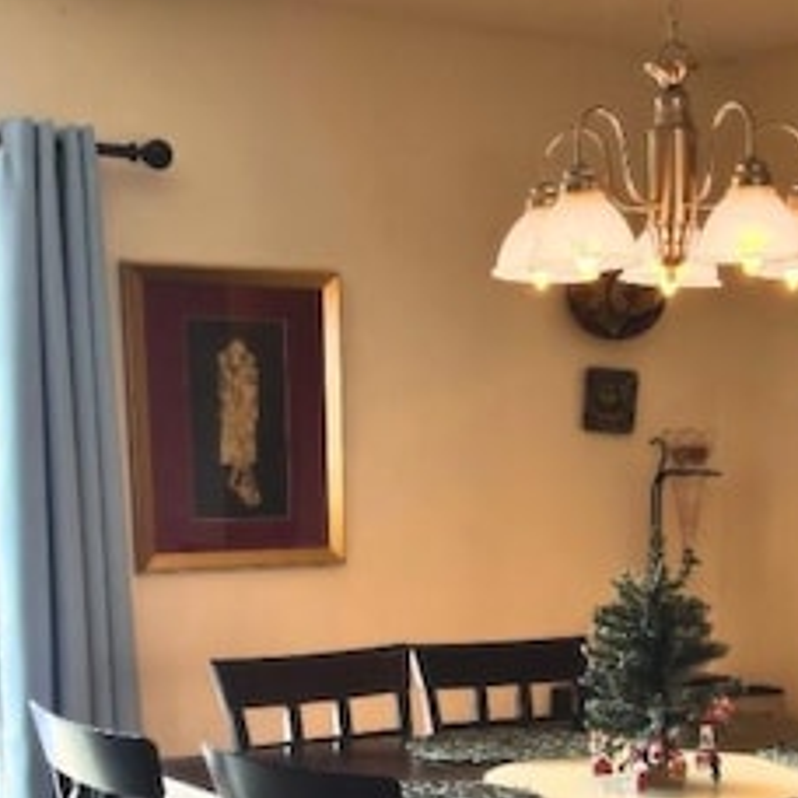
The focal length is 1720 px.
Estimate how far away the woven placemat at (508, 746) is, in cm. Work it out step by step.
Edge pixels: (409, 753), (587, 738)
Physical size ≈ 33.1 cm
Size in the image = √((587 - 409)² + (753 - 738)²) = 179 px
Distance = focal length × physical size / size in the image = 1720 × 33.1 / 179 = 318.1 cm
